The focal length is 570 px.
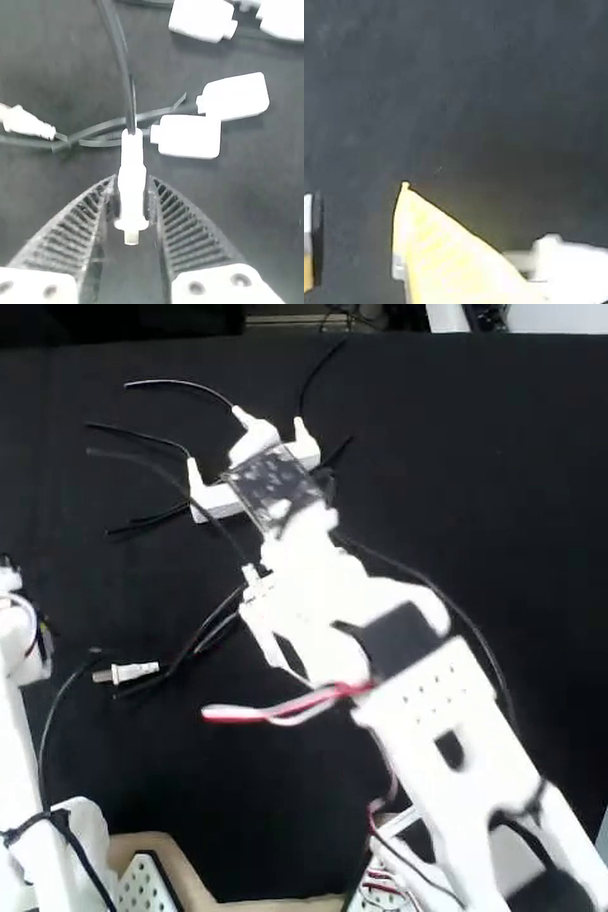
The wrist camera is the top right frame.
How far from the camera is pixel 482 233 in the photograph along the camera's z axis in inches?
7.65

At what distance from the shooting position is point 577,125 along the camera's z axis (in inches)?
7.76

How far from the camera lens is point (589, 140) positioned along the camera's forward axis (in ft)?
0.649

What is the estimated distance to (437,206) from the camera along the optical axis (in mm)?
192

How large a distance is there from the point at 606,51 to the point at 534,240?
0.215 feet

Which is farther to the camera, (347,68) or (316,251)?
(347,68)

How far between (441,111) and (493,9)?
0.038 m

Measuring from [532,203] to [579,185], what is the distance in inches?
0.63

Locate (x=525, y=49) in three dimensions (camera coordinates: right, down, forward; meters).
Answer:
(0.022, -0.033, 0.194)

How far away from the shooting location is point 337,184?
188mm

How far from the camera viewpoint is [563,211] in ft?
0.648

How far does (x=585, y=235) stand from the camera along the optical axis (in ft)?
0.652

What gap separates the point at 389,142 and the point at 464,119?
26 millimetres

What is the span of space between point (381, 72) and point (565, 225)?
7.8cm

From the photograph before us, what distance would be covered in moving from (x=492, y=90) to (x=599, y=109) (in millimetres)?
35

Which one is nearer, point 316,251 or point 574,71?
point 316,251

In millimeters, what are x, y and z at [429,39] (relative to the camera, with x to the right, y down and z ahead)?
(-8, -37, 190)

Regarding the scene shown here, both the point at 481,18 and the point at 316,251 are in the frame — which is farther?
the point at 481,18

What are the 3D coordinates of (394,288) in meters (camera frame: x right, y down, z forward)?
(-0.020, 0.045, 0.192)

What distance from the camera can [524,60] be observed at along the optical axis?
19.4 cm

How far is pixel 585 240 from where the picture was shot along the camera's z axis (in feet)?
0.652
